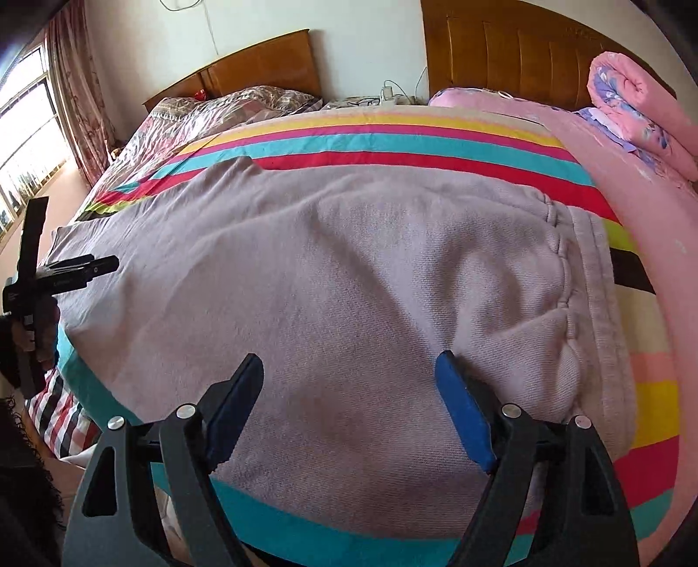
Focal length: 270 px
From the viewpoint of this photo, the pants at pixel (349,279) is 0.148 m away.
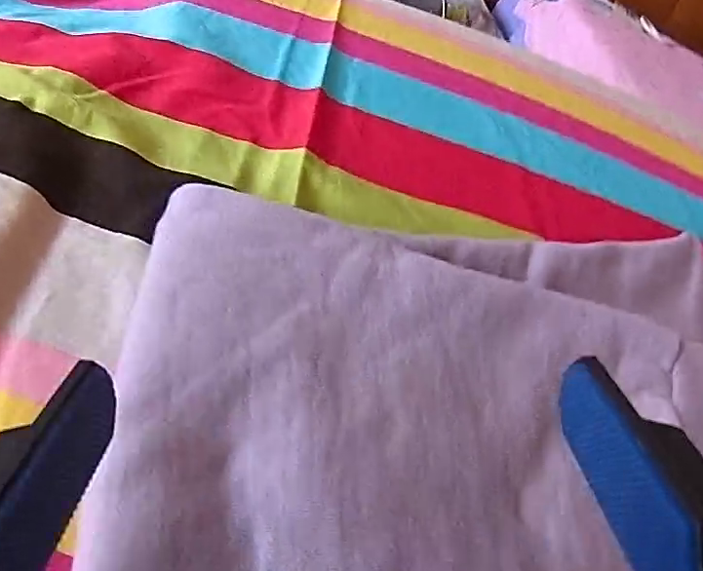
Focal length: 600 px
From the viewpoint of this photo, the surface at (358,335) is 0.211 m away.
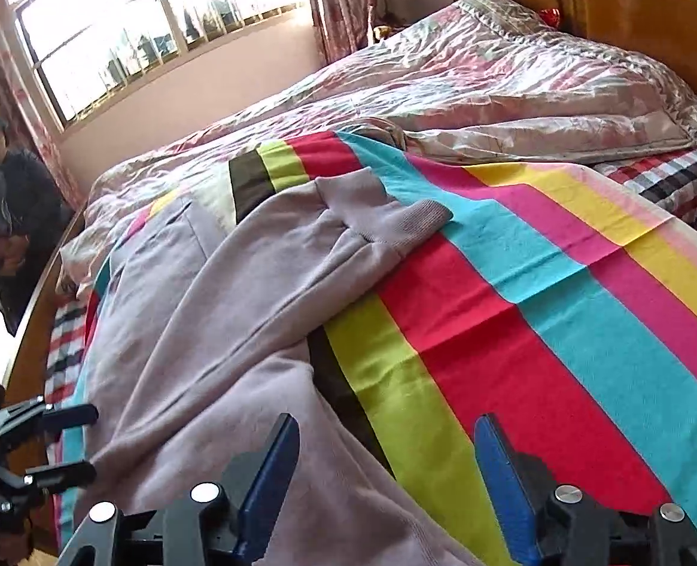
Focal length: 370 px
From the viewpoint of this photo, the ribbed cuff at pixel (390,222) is 0.293 m away.
